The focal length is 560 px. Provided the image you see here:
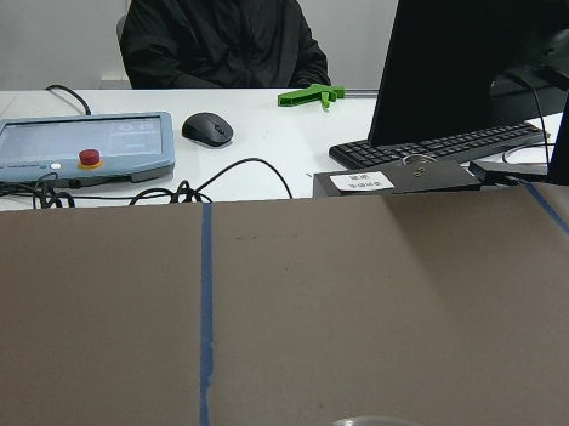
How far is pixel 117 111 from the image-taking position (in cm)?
113.4

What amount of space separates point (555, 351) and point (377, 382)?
0.518ft

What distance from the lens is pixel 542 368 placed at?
441 millimetres

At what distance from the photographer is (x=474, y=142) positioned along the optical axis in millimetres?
1020

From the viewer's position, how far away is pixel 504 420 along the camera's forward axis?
39.7 centimetres

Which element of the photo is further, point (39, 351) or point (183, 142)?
point (183, 142)

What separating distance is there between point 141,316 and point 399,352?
0.717 ft

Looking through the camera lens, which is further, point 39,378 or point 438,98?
point 438,98

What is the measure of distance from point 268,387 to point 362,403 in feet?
0.229

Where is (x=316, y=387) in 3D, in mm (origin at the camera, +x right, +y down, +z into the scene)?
(24, 131, 422)

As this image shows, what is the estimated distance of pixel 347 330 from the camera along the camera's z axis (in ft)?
1.557

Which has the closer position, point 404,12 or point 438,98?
point 404,12

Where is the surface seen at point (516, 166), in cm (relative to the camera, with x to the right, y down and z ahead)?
(37.9, -7.5, 89.7)

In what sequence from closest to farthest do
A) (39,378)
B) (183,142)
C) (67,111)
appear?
(39,378) < (183,142) < (67,111)

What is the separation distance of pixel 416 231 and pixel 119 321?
0.318 meters

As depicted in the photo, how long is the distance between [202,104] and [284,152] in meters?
0.279

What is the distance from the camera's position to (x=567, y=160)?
2.468ft

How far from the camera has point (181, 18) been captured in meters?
1.390

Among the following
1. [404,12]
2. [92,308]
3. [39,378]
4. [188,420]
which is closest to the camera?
[188,420]

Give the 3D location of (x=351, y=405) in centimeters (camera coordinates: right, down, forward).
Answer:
(4.9, 14.0, 40.8)

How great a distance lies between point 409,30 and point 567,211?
284 mm

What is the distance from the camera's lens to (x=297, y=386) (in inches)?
16.64

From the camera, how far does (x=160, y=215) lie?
623 mm
